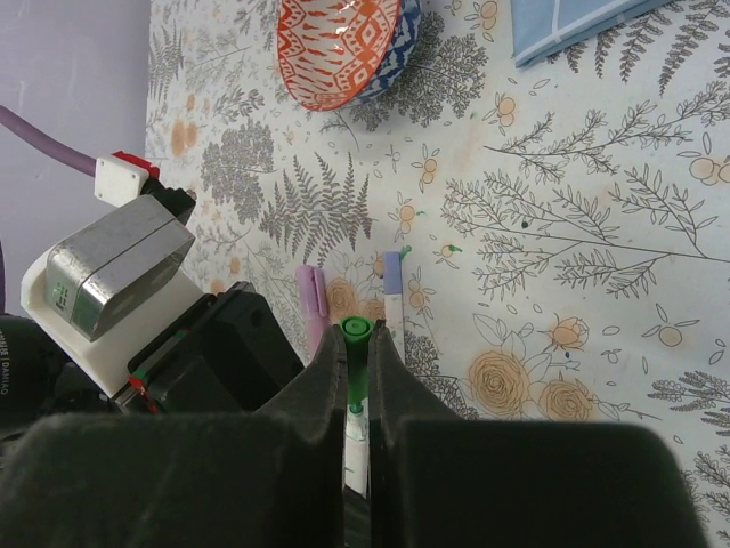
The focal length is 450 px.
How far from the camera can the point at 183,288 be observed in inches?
7.69

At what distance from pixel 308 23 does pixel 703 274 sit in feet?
0.959

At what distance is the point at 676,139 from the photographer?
0.660ft

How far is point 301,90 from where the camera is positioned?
312 millimetres

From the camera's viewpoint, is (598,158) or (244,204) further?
(244,204)

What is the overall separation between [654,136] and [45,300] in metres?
0.262

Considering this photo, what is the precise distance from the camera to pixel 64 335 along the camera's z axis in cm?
15.7

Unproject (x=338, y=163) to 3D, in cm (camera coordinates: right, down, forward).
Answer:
(-2.2, -9.3, 36.2)

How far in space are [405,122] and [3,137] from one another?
1.864 ft

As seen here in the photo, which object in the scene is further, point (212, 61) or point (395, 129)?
point (212, 61)

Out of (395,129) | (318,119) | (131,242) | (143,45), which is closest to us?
(131,242)

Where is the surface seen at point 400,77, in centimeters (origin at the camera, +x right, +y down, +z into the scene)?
(2.5, -14.1, 31.1)

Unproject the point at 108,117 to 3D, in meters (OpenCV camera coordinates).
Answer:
(-0.376, -0.237, 0.649)

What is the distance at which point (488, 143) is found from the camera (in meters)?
0.268

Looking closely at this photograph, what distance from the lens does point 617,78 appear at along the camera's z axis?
0.217 meters

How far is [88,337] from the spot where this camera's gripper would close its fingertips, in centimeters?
9.6

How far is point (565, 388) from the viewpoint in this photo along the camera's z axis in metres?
0.244

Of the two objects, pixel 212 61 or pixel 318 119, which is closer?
pixel 318 119

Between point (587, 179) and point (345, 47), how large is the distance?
0.662 feet

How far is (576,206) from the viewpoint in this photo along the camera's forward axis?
234 millimetres

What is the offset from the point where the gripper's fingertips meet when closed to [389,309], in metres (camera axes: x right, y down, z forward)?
(0.018, 0.003, 0.169)

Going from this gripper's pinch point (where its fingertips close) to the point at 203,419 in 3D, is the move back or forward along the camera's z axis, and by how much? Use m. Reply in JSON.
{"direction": "back", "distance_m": 0.114}

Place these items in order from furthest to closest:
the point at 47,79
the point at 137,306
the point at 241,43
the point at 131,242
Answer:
the point at 47,79 > the point at 241,43 > the point at 137,306 > the point at 131,242

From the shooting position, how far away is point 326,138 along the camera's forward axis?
1.216 ft

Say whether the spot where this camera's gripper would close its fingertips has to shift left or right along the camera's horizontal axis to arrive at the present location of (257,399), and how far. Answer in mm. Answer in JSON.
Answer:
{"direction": "left", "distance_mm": 49}

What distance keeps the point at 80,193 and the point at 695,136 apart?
72.8 cm

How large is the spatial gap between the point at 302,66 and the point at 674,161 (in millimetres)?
243
